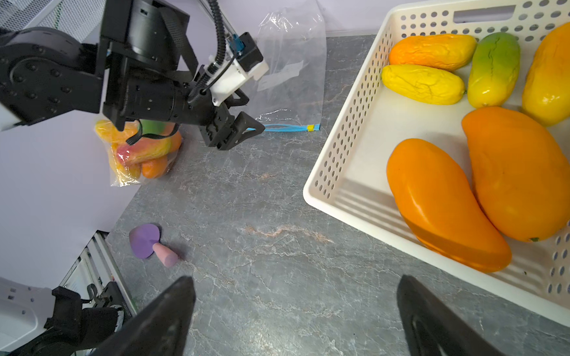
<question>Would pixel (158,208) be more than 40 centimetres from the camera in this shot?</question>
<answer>Yes.</answer>
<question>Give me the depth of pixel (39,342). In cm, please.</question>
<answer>36.0 centimetres from the camera.</answer>
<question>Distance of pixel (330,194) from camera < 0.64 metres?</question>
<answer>Yes.</answer>
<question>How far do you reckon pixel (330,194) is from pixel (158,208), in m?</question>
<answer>About 0.461 metres apart.</answer>
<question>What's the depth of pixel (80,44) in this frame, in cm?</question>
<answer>I'd say 21.8 centimetres.</answer>
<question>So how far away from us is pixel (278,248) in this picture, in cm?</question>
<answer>37.0 centimetres from the camera.</answer>
